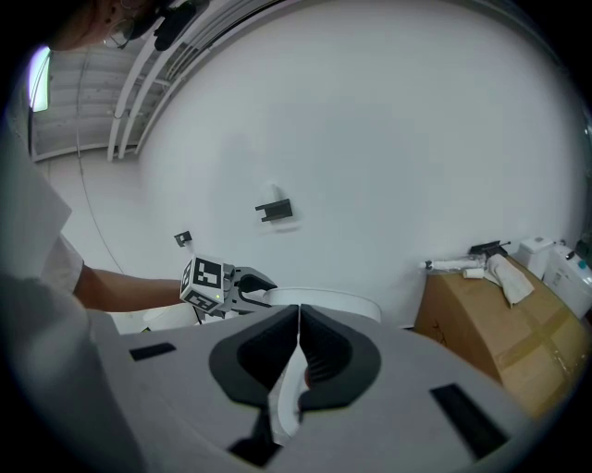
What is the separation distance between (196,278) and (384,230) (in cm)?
74.8

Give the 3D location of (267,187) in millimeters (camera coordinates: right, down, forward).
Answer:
(-161, -256, 702)

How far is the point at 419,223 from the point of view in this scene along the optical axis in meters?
0.558

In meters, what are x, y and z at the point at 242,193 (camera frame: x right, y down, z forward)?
(-0.355, -0.275, 0.836)

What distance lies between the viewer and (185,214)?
1.137 m

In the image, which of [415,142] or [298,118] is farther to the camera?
[298,118]

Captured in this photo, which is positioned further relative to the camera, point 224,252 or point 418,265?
point 224,252

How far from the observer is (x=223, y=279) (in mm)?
243

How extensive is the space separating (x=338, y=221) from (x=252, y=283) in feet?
1.739

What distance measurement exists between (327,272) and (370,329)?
0.781m

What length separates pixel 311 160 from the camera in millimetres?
641

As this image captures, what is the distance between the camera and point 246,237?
0.946m

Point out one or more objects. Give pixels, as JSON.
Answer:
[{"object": "lid", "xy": [327, 301]}]

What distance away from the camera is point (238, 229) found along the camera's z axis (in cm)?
94.8

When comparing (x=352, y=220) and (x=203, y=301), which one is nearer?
(x=203, y=301)

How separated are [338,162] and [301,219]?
1.155 ft

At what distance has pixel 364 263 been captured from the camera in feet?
2.377

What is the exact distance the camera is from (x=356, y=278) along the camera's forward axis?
769 millimetres
